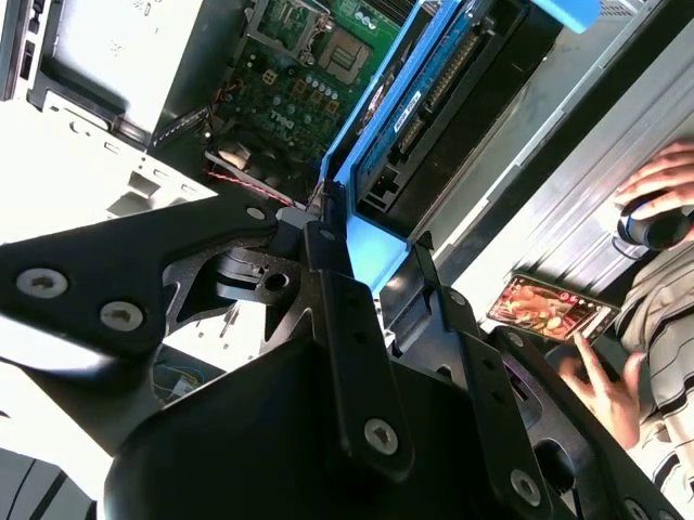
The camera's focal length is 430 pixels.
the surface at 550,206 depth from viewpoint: 497 millimetres.
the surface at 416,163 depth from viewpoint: 149 millimetres.
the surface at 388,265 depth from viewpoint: 153 millimetres.
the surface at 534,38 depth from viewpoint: 125 millimetres.
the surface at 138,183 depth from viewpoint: 466 millimetres.
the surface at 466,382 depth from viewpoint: 88 millimetres.
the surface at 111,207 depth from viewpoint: 485 millimetres.
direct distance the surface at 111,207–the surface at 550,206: 505 millimetres.
